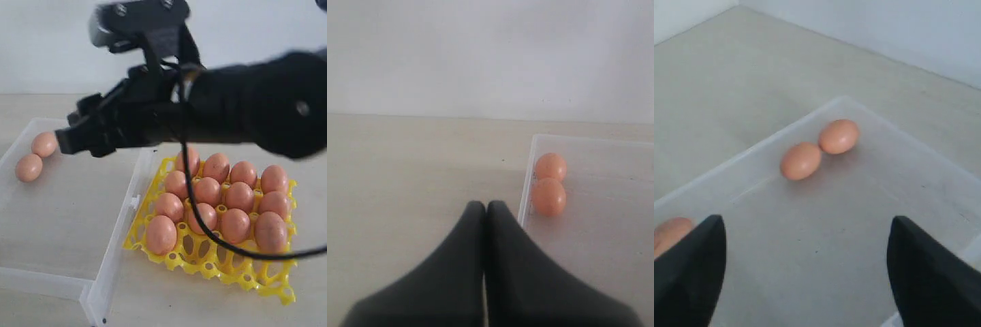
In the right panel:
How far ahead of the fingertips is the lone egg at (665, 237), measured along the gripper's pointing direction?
~192 mm

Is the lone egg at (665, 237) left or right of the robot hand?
left

